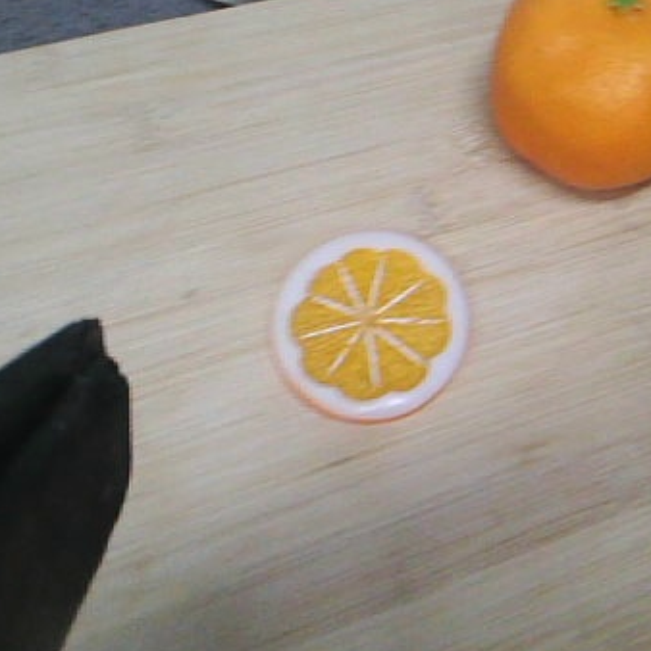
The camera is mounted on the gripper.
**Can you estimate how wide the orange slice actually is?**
2.2 inches.

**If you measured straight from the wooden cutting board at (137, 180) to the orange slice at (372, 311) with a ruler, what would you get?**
3.4 inches.

